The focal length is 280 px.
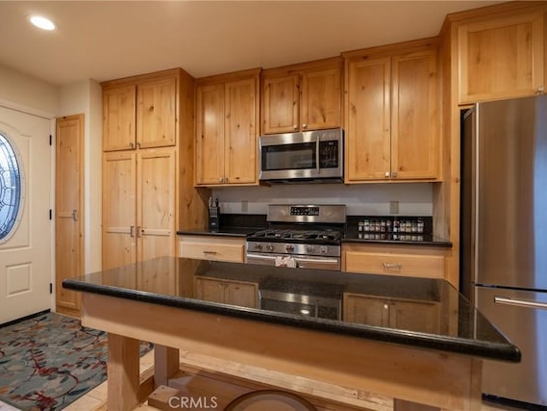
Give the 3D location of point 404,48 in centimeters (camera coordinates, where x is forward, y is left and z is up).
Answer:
(241, -109, 131)

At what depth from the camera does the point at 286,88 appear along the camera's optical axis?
110 inches

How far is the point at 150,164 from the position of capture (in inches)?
114

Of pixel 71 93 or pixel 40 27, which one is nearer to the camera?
pixel 40 27

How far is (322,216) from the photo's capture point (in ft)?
9.50

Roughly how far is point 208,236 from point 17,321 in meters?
2.17

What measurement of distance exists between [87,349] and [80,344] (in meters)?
0.16

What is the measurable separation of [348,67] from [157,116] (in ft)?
6.28

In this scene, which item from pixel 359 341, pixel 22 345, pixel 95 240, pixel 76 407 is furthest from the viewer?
pixel 95 240

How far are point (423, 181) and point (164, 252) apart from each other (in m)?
2.46

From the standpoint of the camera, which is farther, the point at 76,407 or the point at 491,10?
the point at 491,10

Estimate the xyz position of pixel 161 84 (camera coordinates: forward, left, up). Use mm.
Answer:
(2871, 1158, 1243)

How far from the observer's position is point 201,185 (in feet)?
10.00

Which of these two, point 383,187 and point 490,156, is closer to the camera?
point 490,156

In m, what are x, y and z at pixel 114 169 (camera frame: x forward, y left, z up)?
(3.02, 1.73, 0.39)

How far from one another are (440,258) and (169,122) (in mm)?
2656

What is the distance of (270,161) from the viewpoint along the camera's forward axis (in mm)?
2737

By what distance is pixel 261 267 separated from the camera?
1325mm

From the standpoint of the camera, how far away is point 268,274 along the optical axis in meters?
1.18

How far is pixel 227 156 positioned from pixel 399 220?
1802mm

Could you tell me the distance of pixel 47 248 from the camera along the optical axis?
306 cm

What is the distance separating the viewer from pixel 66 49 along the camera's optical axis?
2.39 metres

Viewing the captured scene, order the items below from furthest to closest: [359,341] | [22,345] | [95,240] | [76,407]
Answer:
[95,240] → [22,345] → [76,407] → [359,341]
